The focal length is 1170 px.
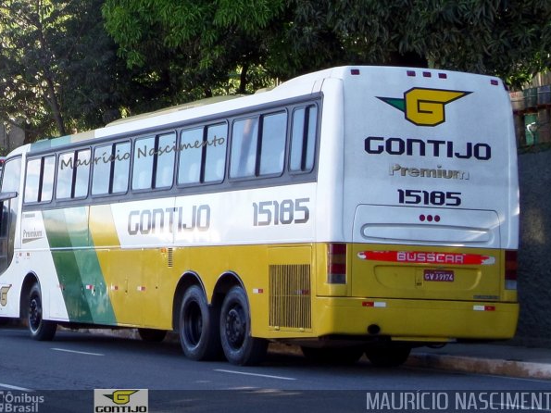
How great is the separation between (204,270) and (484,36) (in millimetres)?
5403

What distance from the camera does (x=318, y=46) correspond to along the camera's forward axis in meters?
20.1

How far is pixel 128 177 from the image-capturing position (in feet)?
57.8

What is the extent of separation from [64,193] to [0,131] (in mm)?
27013

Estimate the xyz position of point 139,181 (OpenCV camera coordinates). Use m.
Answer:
(-2.01, -0.38, 17.31)

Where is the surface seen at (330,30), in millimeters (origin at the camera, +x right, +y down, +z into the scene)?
(933, -3012, 19986)

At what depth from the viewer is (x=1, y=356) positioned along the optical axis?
15.9 metres

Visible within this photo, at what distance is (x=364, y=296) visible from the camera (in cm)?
1309

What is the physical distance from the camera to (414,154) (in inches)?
528

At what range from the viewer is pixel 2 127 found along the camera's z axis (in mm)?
44011

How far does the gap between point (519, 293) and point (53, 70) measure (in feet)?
44.9

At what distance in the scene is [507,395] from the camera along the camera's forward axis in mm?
11403

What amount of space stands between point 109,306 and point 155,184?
245cm

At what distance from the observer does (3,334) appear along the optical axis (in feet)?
72.2

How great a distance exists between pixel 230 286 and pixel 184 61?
9.50m

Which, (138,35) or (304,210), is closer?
(304,210)

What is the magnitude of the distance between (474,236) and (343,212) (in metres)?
1.69

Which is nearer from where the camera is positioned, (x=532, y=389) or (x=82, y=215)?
(x=532, y=389)

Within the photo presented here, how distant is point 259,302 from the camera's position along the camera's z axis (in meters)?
14.2

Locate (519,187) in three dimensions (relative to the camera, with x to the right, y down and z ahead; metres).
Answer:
(3.57, -0.28, 17.12)

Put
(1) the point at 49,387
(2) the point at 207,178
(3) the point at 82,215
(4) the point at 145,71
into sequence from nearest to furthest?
(1) the point at 49,387, (2) the point at 207,178, (3) the point at 82,215, (4) the point at 145,71

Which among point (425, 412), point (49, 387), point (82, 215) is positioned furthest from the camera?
point (82, 215)

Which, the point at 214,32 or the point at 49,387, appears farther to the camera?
the point at 214,32
